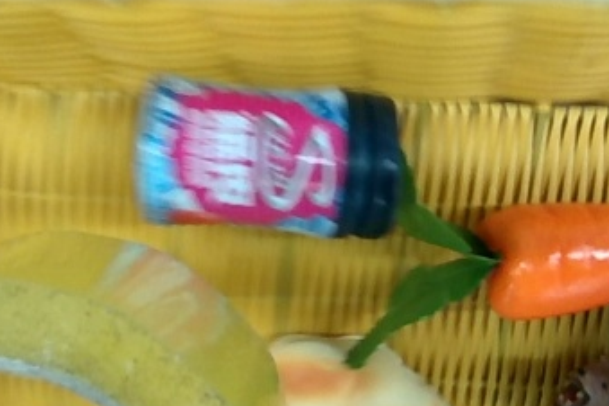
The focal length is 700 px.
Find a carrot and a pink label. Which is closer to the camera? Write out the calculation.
Carrot: pixel (572, 257), depth ≈ 22.9 cm
Pink label: pixel (257, 158), depth ≈ 20.8 cm
Depths: 20.8 < 22.9
Closer: pink label
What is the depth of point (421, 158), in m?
0.254
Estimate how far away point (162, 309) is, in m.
0.135
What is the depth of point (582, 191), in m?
0.256
